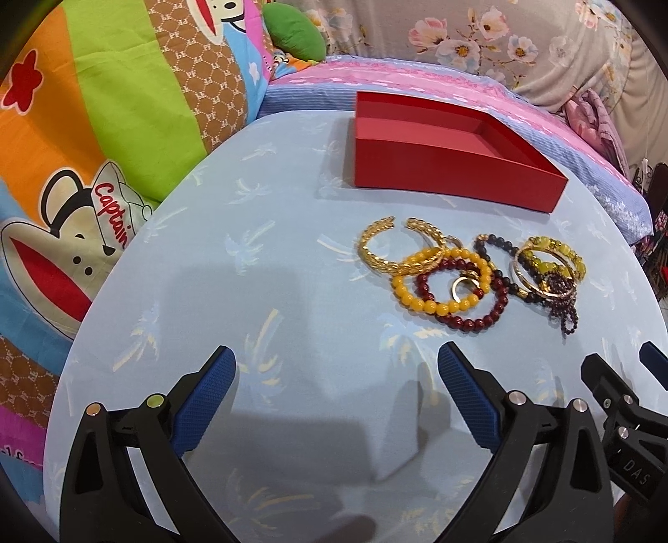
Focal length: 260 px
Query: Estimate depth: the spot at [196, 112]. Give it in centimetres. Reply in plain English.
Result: From the viewpoint of this photo, the spot at [196, 112] is 26.2 cm away.
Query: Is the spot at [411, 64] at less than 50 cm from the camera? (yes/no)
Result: no
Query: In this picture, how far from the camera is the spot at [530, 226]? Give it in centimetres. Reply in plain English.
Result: As far as I can tell, the spot at [530, 226] is 19.9 cm from the camera.
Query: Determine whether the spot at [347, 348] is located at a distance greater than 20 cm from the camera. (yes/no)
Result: no
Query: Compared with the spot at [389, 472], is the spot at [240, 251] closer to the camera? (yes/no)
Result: no
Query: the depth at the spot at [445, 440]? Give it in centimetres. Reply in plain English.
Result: The estimated depth of the spot at [445, 440] from the camera is 9.8 cm.
